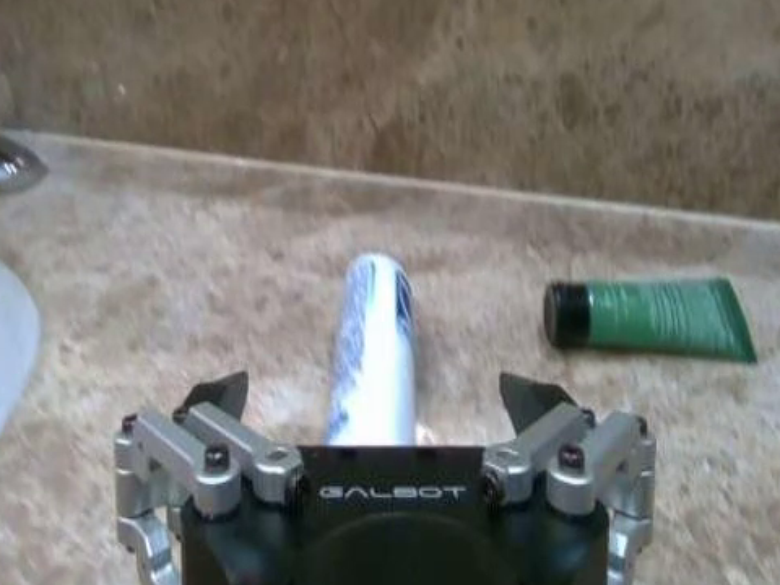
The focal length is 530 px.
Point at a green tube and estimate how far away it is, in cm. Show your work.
Pixel: (652, 314)
Edge pixels: (544, 305), (747, 321)
Size in the image = √((747 − 544)² + (321 − 305)²) = 204 px
Real size ≈ 10.3 cm
Depth = focal length × real size / size in the image = 530 × 10.3 / 204 = 26.8 cm
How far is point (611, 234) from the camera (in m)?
0.35
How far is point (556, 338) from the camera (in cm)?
27.0
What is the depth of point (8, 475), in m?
0.24
